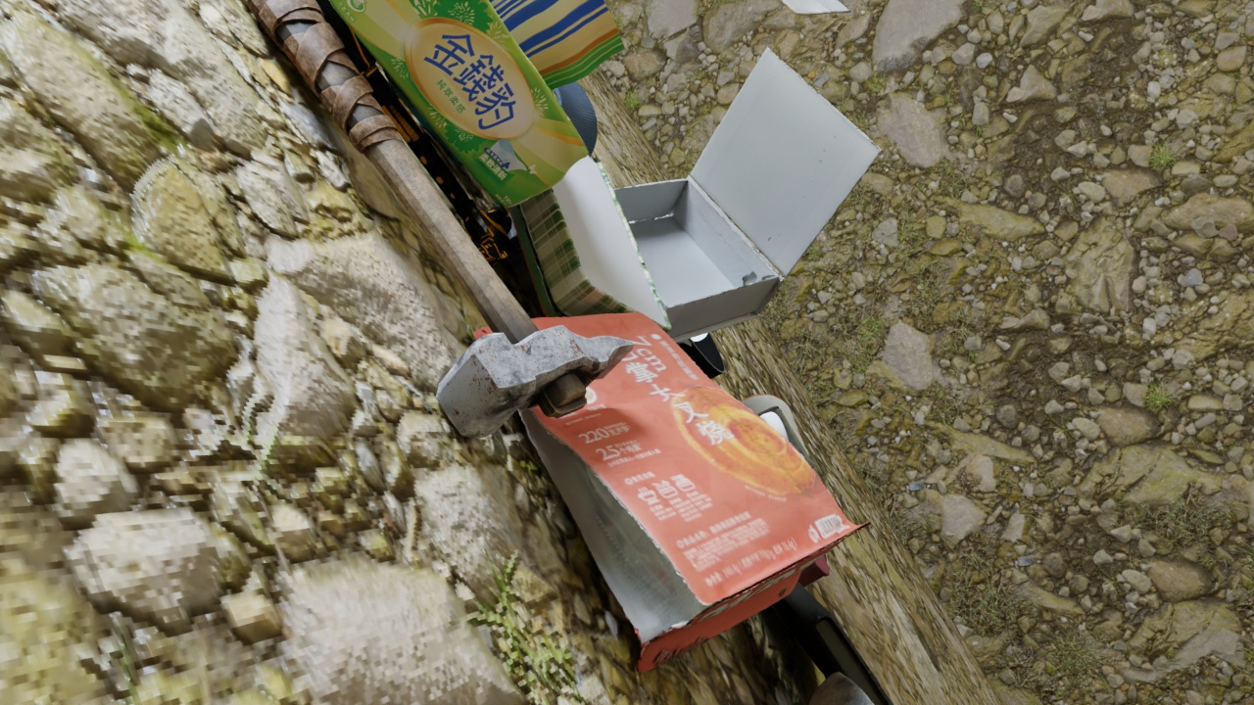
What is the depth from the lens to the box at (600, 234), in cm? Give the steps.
Edges: (589, 156), (662, 328)
True size across the view ≈ 14.8 cm
Size in pixels = √((662 − 589)² + (328 − 156)²) = 187 px
Focal length ≈ 900 px
Depth = focal length × true size ÷ size in pixels = 900 × 14.8 ÷ 187 = 71.2 cm
